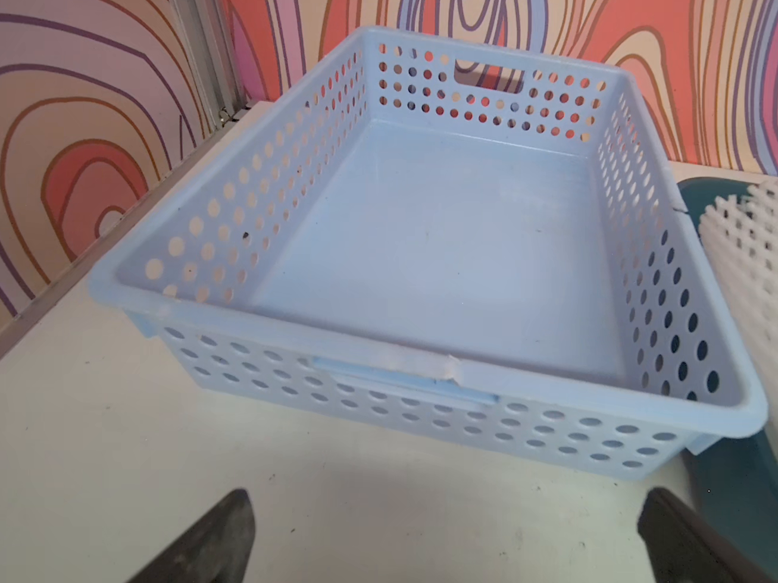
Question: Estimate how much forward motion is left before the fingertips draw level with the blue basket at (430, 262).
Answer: The blue basket at (430, 262) is 20 cm ahead.

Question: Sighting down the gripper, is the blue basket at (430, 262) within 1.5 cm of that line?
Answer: no

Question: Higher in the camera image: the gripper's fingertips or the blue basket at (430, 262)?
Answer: In the camera image, the blue basket at (430, 262) appears higher than the gripper's fingertips.

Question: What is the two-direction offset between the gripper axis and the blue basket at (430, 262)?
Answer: Shift 1 cm left and 3 cm down.

